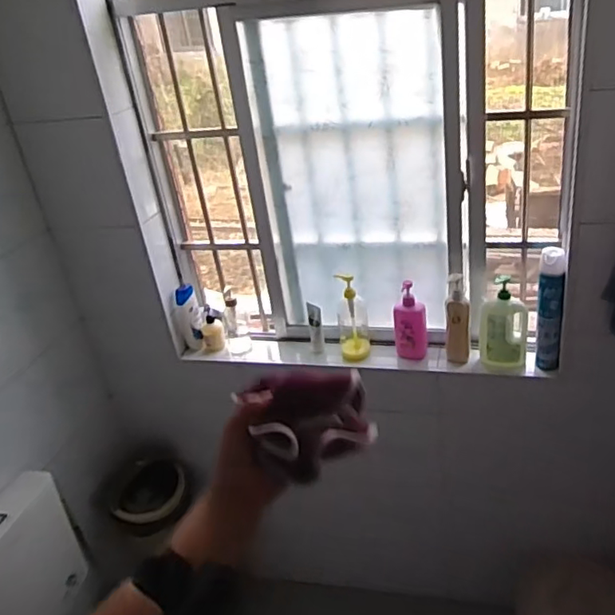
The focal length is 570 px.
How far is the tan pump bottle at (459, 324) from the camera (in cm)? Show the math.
Endpoints: (458, 273), (457, 365)
Real size ≈ 25.8 cm
Size in pixels = √((458 - 457)² + (365 - 273)²) = 92 px
Depth = focal length · real size / size in pixels = 570 · 25.8 / 92 = 159.8 cm
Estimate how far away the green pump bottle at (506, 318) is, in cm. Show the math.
Endpoints: (506, 276), (501, 372)
Real size ≈ 26.3 cm
Size in pixels = √((506 - 501)² + (372 - 276)²) = 96 px
Depth = focal length · real size / size in pixels = 570 · 26.3 / 96 = 156.2 cm
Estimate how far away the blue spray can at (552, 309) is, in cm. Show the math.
Endpoints: (554, 246), (546, 371)
Real size ≈ 33.1 cm
Size in pixels = √((554 - 546)² + (371 - 246)²) = 125 px
Depth = focal length · real size / size in pixels = 570 · 33.1 / 125 = 150.9 cm
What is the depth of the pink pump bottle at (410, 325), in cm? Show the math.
Endpoints: (407, 280), (411, 361)
Real size ≈ 23.3 cm
Size in pixels = √((411 - 407)² + (361 - 280)²) = 81 px
Depth = focal length · real size / size in pixels = 570 · 23.3 / 81 = 164.0 cm
